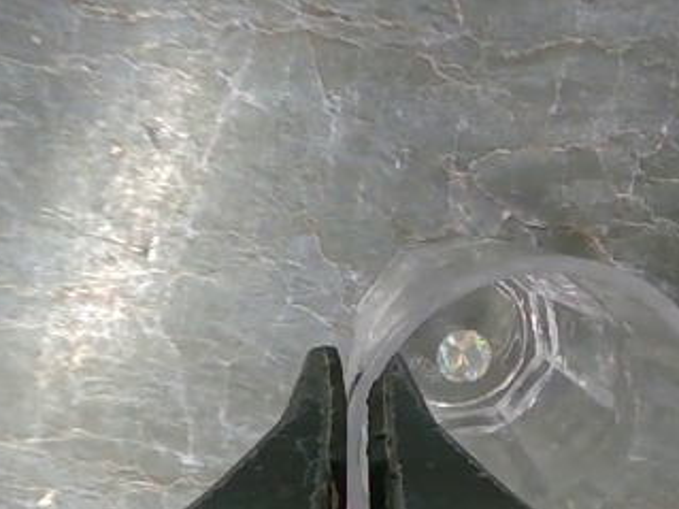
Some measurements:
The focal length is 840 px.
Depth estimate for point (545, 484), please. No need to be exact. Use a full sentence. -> The z-distance from the camera to point (545, 484) is 0.21 metres.
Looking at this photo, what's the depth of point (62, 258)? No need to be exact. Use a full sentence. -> Along the camera's viewing axis, point (62, 258) is 0.22 metres out.
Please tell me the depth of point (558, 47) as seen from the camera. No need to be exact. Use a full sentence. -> The distance from the camera to point (558, 47) comes out to 0.20 metres.
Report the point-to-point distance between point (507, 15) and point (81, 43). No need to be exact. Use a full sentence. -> The segment joining point (507, 15) and point (81, 43) has a length of 0.11 metres.
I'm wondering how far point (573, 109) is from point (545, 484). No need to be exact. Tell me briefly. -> Straight-line distance, point (545, 484) to point (573, 109): 0.09 metres.
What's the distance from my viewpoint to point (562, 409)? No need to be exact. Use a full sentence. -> From the lens, point (562, 409) is about 0.20 metres away.
